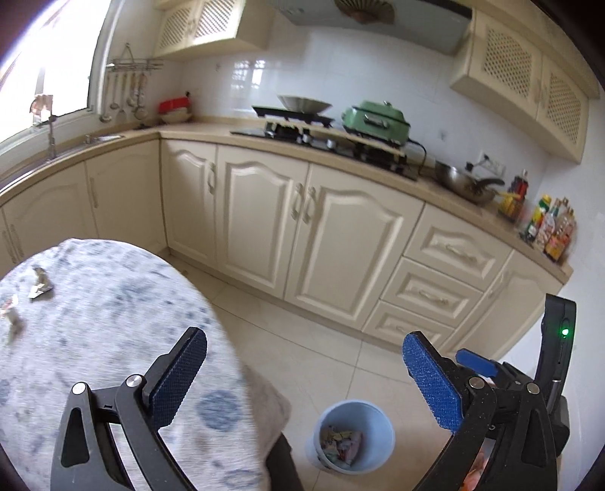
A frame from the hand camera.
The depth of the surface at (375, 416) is 0.613 m.
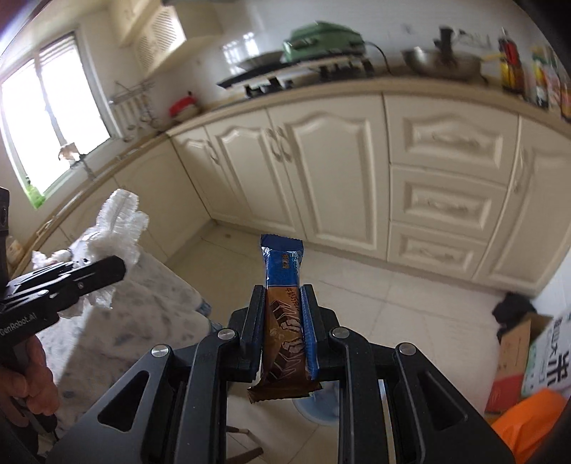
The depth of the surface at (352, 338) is 0.071 m.
